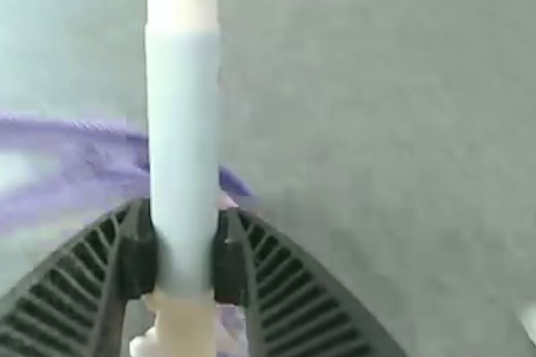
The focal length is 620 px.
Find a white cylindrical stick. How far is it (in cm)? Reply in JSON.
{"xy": [181, 28], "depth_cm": 10.9}
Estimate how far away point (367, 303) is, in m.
0.320
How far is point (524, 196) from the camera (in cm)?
34.2
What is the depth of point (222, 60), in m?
0.443
